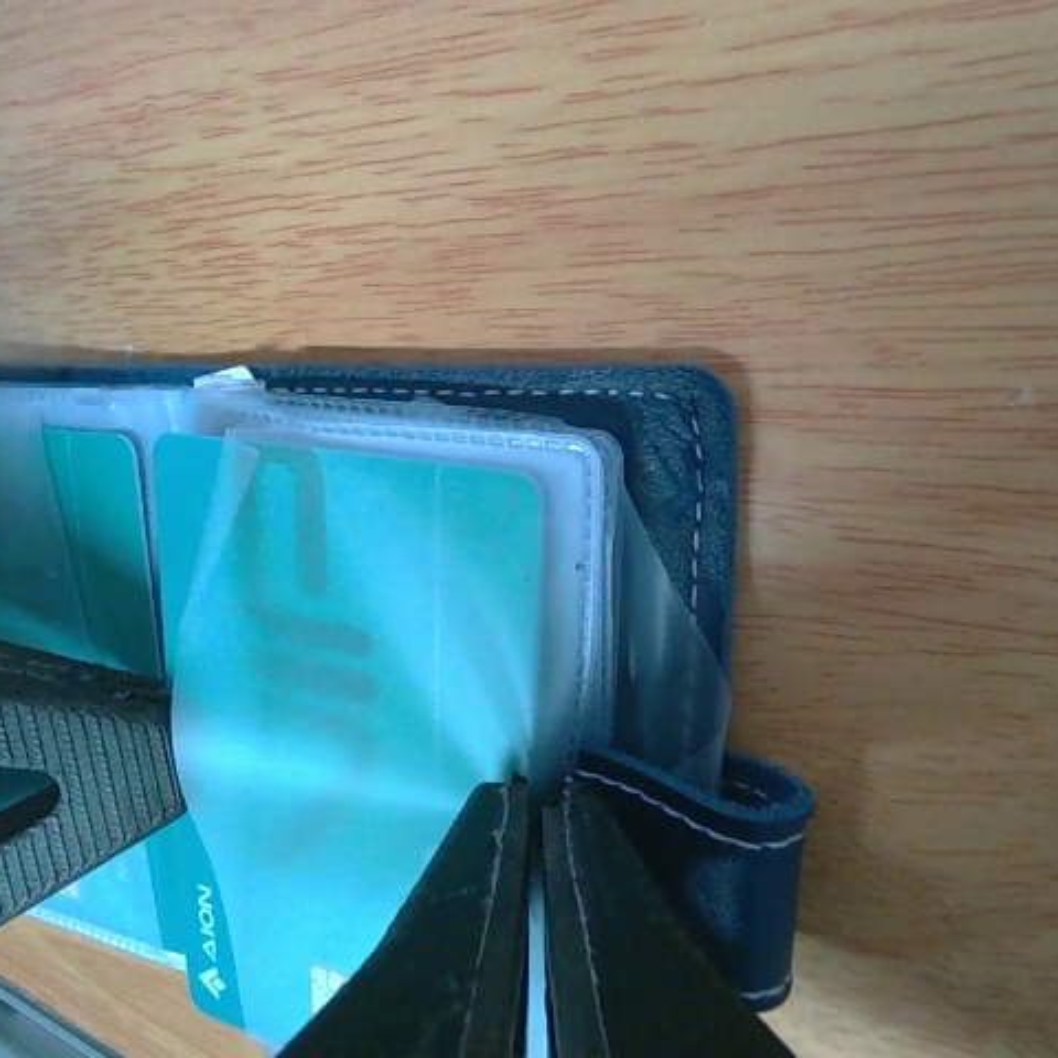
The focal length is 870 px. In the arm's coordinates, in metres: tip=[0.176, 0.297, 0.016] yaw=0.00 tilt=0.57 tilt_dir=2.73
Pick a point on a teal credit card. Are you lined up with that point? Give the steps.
Teal credit card: pixel (353, 594)
Where the gripper would land: (537, 829)
Error right in the image ~ -0.022 m
Error up in the image ~ 0.025 m
Image right, in the arm's axes = (cos(yaw), sin(yaw)) = (cos(0.00), sin(0.00)) = (1.000, 0.000)
Image up, in the arm's axes = (-sin(yaw), cos(yaw)) = (0.000, 1.000)
Move = error right * image right + error up * image up = -0.022 * (1.000, 0.000) + 0.025 * (0.000, 1.000) = (-0.022, 0.025) m
New position = tip + move = (0.176, 0.297) + (-0.022, 0.025) = (0.154, 0.322) m
Distance to move = sqrt((-0.022)**2 + 0.025**2) = 0.033 m
Lined up (within 0.02 m)? 0.033 >= 0.02, so no
